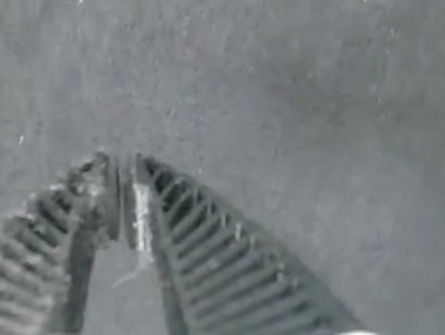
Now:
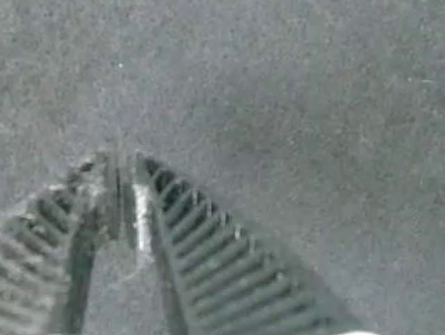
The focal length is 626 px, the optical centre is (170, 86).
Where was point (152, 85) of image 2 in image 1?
[112, 21]
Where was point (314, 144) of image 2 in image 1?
[273, 70]
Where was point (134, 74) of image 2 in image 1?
[94, 11]
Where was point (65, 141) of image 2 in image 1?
[32, 79]
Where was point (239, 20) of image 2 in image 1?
out of view
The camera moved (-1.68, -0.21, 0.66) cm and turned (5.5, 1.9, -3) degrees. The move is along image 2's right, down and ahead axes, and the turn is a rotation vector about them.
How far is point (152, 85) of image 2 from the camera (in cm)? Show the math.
Match in image 1: (112, 21)
Lens distortion: small
With the camera's turn undone = (112, 21) rotated by (-5.5, -1.9, 3) degrees = (93, 78)
Shift in x = 93 - 152 = -59 px
Pixels from centre = 93 - 170 = -77 px
Depth = (focal length × move right - pixels from centre × move ahead) / shift = (626 × (-1.68) - (-77) × 0.66) / (-59) = (-1051.68 - (-50.82)) / (-59) = -1000.86 / (-59) = 17.0 cm
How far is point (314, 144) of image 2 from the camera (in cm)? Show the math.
Match in image 1: (273, 70)
Lens distortion: small
With the camera's turn undone = (273, 70) rotated by (-5.5, -1.9, 3) degrees = (251, 135)
Shift in x = 251 - 314 = -63 px
Pixels from centre = 251 - 170 = 81 px
Depth = (focal length × move right - pixels from centre × move ahead) / shift = (626 × (-1.68) - 81 × 0.66) / (-63) = (-1051.68 - 53.46) / (-63) = -1105.14 / (-63) = 17.5 cm
